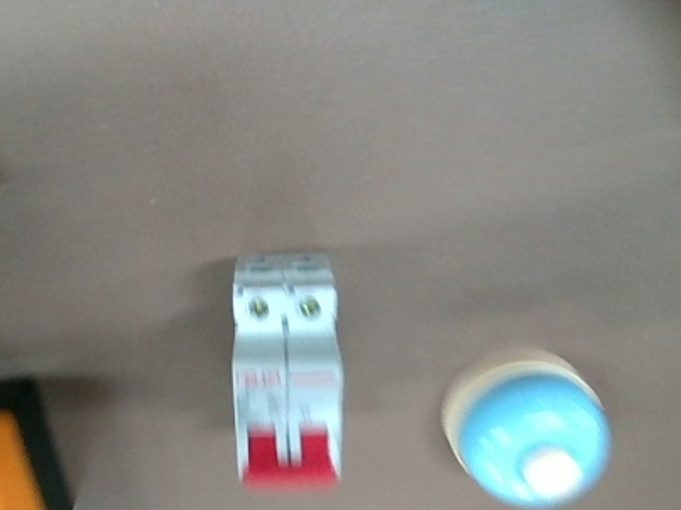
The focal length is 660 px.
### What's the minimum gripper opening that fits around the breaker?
37 millimetres

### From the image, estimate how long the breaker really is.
89 millimetres

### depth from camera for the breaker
220 millimetres

